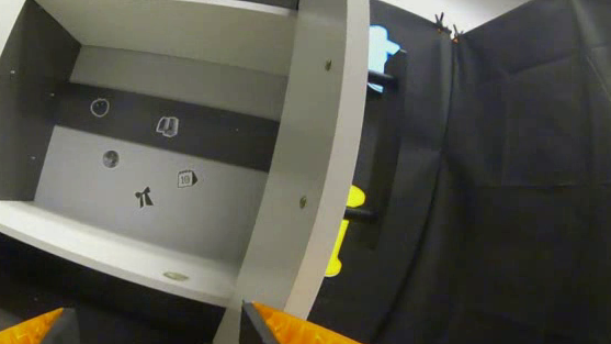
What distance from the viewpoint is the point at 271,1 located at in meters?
0.70

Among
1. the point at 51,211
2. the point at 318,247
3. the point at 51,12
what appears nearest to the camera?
the point at 318,247

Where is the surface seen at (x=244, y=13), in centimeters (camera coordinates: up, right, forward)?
(26.9, -7.4, 48.0)

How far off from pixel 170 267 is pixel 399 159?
0.83m

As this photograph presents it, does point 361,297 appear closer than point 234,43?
No

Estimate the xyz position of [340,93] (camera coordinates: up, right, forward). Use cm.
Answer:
(4.6, 2.1, 18.9)

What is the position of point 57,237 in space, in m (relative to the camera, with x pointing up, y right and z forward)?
(-0.121, -0.355, 0.415)

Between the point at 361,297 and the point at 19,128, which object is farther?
the point at 361,297

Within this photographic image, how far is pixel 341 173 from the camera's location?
18.4 cm

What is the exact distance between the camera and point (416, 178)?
1119 mm

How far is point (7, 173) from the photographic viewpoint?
0.48 m

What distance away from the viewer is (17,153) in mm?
500

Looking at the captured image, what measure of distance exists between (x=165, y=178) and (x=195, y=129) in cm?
13.2

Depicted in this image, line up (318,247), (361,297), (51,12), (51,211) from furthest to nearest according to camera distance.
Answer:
1. (361,297)
2. (51,211)
3. (51,12)
4. (318,247)

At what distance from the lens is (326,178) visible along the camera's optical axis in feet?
0.60

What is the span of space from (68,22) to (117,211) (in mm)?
467

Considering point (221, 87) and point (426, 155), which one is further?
point (426, 155)

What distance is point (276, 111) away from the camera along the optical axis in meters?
0.72

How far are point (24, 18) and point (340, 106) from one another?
58.7 centimetres

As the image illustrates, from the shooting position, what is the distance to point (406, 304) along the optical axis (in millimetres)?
1030

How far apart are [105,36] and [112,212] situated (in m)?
0.43

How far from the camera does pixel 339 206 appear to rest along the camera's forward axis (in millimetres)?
183

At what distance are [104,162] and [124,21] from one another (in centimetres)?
33.7
